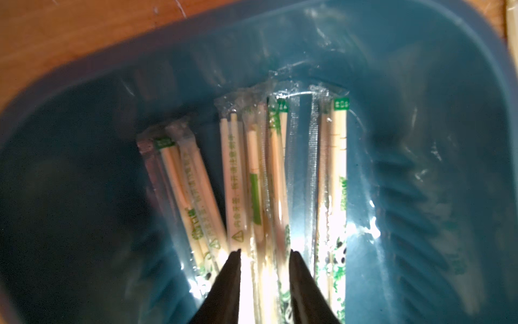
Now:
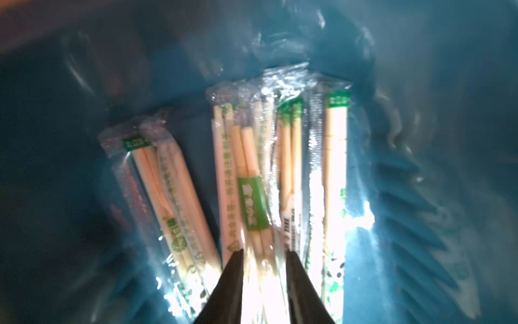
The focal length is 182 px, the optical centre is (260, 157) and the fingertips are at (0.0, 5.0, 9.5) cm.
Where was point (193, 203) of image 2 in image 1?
[209, 194]
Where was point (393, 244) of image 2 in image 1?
[393, 236]
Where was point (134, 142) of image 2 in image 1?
[163, 141]
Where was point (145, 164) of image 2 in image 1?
[170, 161]
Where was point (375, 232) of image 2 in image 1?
[377, 224]
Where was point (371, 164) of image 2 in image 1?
[373, 162]
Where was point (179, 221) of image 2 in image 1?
[197, 211]
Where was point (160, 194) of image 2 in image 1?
[182, 187]
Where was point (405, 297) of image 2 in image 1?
[406, 286]
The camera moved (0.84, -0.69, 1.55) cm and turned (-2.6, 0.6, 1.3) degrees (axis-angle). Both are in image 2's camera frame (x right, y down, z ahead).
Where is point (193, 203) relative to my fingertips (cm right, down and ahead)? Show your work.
Same point in image 1: (209, 194)
Lens distortion: small
With the camera's turn undone = (209, 194) rotated by (2.6, -0.6, -1.3) degrees = (208, 187)
Shift in y = 187 - 203 = -16 px
Pixels from centre = 187 - 157 = 30 px
Depth = (focal length * move down - pixels from centre * move ahead) / shift = (182 * (-0.69) - 30 * 1.55) / (-16) = (-125.58 - 46.5) / (-16) = -172.08 / (-16) = 10.8 cm
Right of the camera ~ -4.0 cm
Down from the camera ~ 2.5 cm
From the fingertips = (right, down, depth) - fingertips = (-4.0, 2.5, 10.8) - (0.0, 5.0, 9.5) = (-4.0, -2.5, 1.3) cm
Is that point where the fingertips would close? no
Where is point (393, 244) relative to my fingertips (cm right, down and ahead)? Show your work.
Same point in image 1: (393, 236)
Lens distortion: small
With the camera's turn undone = (393, 236) rotated by (2.6, -0.6, -1.3) degrees = (389, 223)
Shift in y = 223 - 244 = -21 px
Pixels from centre = 223 - 157 = 66 px
Depth = (focal length * move down - pixels from centre * move ahead) / shift = (182 * (-0.69) - 66 * 1.55) / (-21) = (-125.58 - 102.3) / (-21) = -227.88 / (-21) = 10.9 cm
Right of the camera ~ 8.0 cm
Down from the camera ~ 4.9 cm
From the fingertips = (right, down, depth) - fingertips = (8.0, 4.9, 10.9) - (0.0, 5.0, 9.5) = (8.0, -0.1, 1.4) cm
Is that point where the fingertips would close? no
